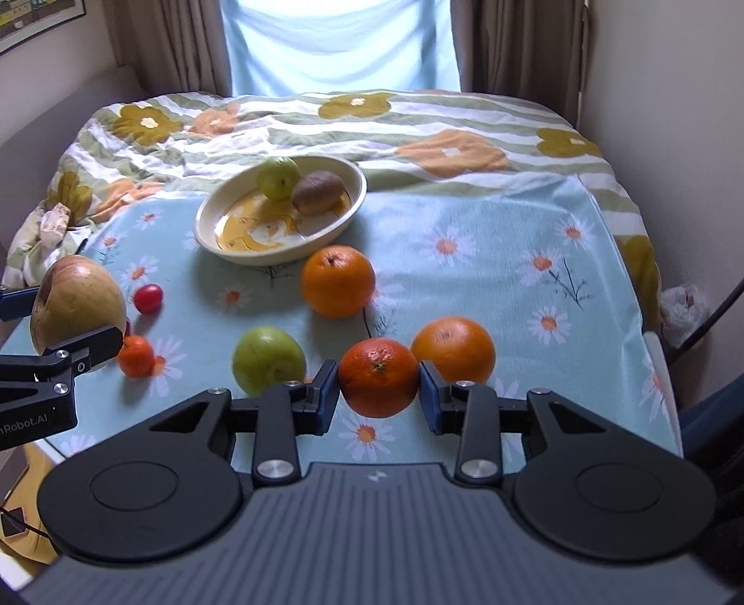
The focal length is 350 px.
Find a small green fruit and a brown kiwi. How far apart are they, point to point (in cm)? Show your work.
Small green fruit: pixel (267, 358), depth ≈ 21.8 cm
Brown kiwi: pixel (319, 190), depth ≈ 36.3 cm
Offset in the image plane ≈ 15.2 cm
Depth offset = 36.3 - 21.8 = 14.5 cm
Distance = sqrt(offset in the image plane^2 + depth offset^2) = sqrt(15.2^2 + 14.5^2) = 21.0 cm
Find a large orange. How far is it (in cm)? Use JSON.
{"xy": [458, 345], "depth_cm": 21.4}
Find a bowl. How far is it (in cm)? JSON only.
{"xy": [259, 231], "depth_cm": 37.2}
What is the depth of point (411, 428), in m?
0.22
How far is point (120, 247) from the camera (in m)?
0.40
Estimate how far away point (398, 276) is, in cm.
32.0
